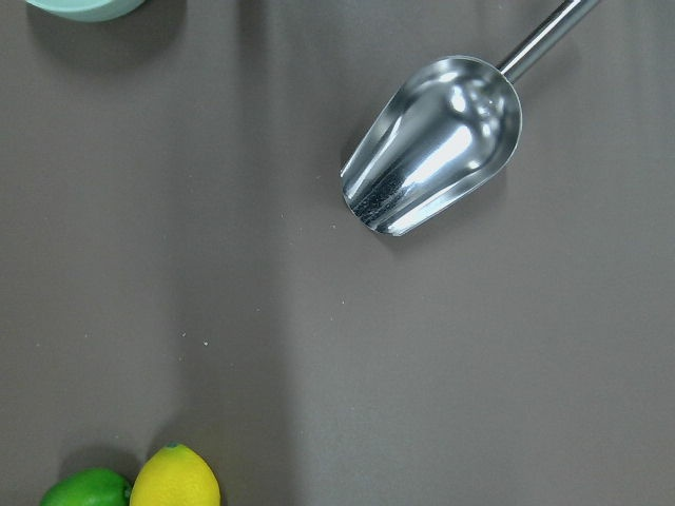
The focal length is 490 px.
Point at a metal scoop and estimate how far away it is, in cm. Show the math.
Location: (446, 132)
Endpoints: (432, 63), (515, 146)
Apparent size = √((515 − 432)² + (146 − 63)²) = 117 px
Actual size ≈ 8.7 cm
Depth = focal length × actual size ÷ apparent size = 490 × 8.7 ÷ 117 = 36.4 cm
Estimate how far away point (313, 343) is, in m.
0.398
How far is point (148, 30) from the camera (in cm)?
40.4
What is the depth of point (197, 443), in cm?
40.0
